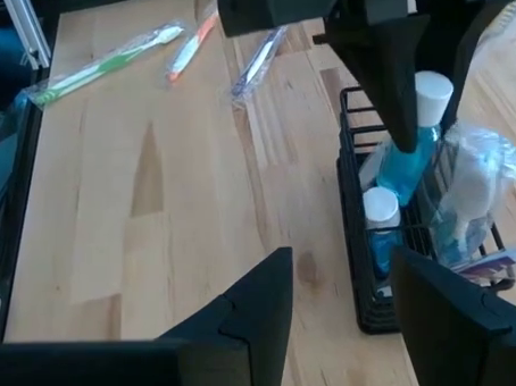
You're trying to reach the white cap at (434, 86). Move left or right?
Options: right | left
right
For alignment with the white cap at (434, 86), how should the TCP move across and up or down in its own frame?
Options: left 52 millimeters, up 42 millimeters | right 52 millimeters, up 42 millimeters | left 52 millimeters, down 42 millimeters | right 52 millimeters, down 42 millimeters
right 52 millimeters, up 42 millimeters
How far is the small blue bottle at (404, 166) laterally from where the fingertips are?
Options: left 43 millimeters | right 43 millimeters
right 43 millimeters
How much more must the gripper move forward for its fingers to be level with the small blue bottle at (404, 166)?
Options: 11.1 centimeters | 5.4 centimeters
11.1 centimeters
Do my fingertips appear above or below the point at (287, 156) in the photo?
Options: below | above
below
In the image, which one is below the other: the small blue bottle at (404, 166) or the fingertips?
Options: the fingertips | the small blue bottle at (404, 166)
the fingertips
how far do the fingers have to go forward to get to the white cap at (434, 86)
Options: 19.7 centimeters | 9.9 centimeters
9.9 centimeters
